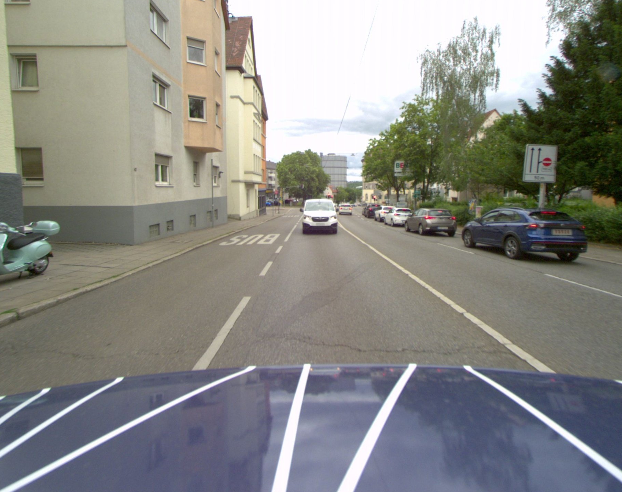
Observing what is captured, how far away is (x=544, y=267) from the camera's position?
9417mm

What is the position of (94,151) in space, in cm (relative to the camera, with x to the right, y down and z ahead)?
(-754, -329, 1040)

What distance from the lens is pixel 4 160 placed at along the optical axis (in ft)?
20.7

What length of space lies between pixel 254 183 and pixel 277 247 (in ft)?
66.2

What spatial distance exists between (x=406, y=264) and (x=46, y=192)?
12404mm

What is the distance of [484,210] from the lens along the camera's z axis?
728 inches

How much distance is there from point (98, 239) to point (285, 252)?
21.9 ft

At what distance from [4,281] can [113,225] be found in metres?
5.62

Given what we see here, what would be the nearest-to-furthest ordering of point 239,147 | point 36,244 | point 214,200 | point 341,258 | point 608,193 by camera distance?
point 36,244
point 341,258
point 608,193
point 214,200
point 239,147

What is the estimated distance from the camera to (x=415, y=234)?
1778 centimetres

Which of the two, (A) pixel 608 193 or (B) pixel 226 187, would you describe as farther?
(B) pixel 226 187

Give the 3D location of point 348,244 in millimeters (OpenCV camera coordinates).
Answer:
(1597, -133, 13879)

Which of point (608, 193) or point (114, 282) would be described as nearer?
point (114, 282)

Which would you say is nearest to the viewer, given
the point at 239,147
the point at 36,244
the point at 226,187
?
the point at 36,244

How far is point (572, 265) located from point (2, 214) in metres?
14.0

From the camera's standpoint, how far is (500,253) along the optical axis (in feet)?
32.0

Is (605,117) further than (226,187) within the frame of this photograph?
No

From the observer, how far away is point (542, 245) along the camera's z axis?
839 cm

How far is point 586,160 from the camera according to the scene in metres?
14.9

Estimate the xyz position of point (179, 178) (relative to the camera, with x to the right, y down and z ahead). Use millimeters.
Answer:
(-6347, -3243, 14561)

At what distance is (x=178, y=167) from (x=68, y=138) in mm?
4617

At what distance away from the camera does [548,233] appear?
27.3 feet

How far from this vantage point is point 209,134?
50.4ft
